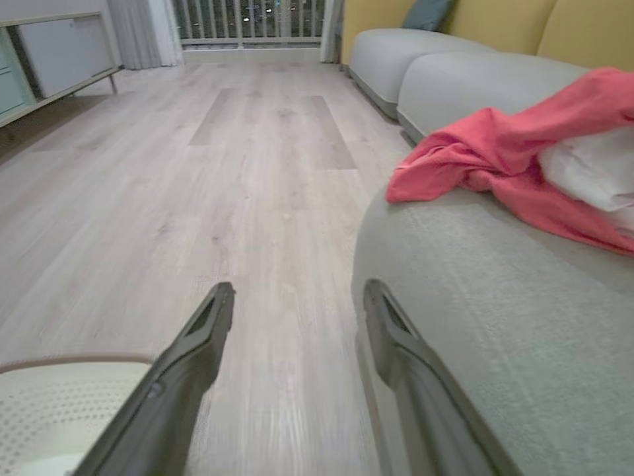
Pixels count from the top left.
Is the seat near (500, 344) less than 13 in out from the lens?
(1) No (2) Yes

2

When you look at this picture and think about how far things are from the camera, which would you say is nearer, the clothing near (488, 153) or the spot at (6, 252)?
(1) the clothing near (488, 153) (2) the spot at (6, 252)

1

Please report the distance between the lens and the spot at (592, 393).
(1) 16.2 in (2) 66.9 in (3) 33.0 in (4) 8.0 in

4

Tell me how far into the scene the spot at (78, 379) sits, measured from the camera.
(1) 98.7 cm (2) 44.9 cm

2

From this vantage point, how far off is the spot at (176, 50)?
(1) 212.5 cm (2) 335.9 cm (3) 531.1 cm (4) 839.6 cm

2

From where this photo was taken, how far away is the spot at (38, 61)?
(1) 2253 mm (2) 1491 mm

2

